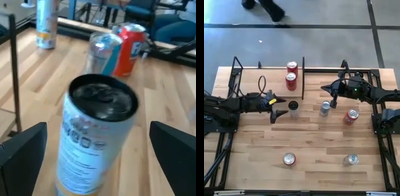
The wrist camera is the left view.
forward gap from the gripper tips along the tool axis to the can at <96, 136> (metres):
0.008
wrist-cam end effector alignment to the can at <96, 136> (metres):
left 0.001 and down 0.009
